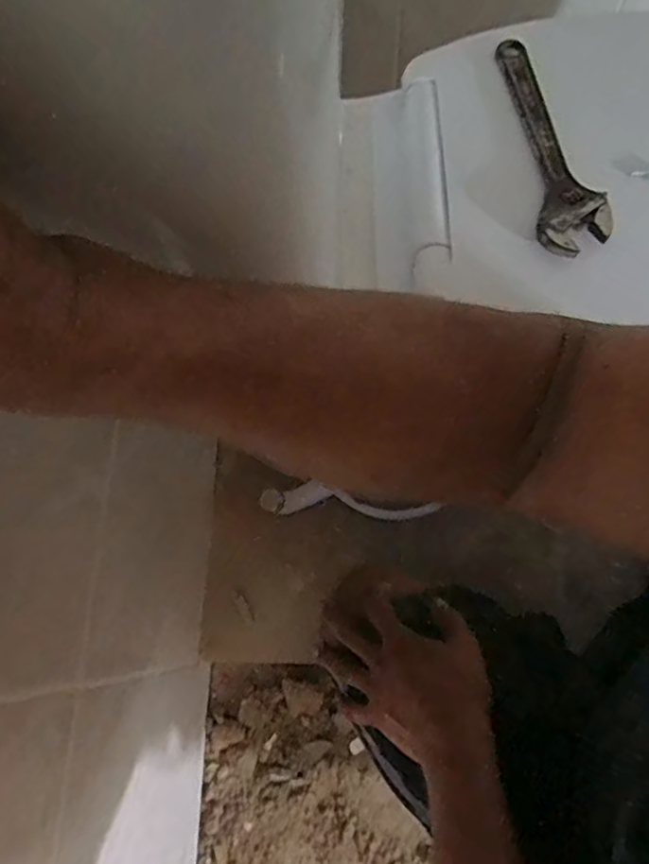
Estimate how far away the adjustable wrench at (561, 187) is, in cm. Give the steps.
Edge pixels: (520, 42), (570, 258)
Actual span parallel to the image plane ≈ 16.1 cm
Span in pixels = √((570 - 520)² + (258 - 42)²) = 222 px
Focal length ≈ 580 px
Depth = focal length × actual span / span in pixels = 580 × 16.1 / 222 = 42.1 cm
